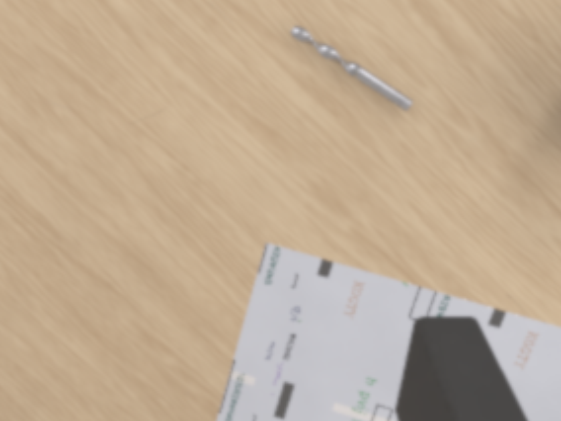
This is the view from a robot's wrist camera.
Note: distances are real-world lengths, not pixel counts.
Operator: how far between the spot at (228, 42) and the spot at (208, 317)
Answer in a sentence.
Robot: The spot at (228, 42) and the spot at (208, 317) are 17.1 cm apart.
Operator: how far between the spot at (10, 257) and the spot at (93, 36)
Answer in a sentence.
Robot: The spot at (10, 257) and the spot at (93, 36) are 15.6 cm apart.
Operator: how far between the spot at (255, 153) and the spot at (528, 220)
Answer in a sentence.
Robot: The spot at (255, 153) and the spot at (528, 220) are 15.7 cm apart.
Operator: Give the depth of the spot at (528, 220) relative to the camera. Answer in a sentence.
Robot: In camera coordinates, the spot at (528, 220) has a depth of 35.1 cm.
